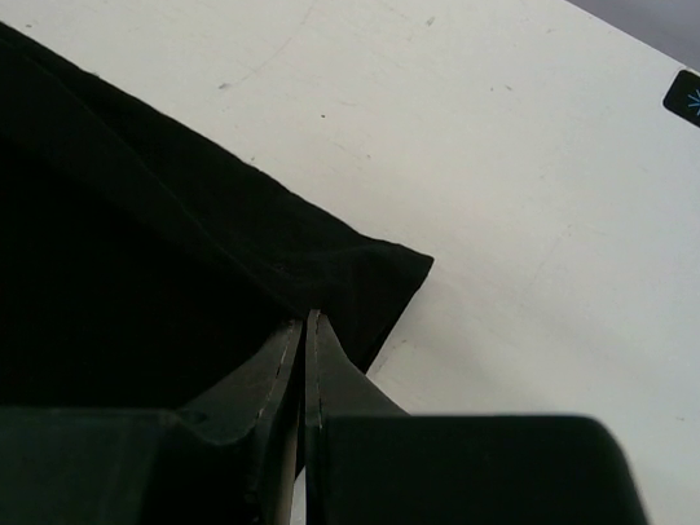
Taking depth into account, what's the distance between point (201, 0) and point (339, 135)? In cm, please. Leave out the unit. 13
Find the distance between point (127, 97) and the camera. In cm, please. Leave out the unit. 28
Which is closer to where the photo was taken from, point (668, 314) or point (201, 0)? point (668, 314)
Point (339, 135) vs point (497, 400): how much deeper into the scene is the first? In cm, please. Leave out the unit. 4
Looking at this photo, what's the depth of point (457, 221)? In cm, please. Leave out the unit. 27
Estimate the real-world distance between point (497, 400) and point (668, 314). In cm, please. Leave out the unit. 10
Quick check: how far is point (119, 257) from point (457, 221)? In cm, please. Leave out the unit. 17
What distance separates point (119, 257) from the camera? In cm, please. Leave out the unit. 24
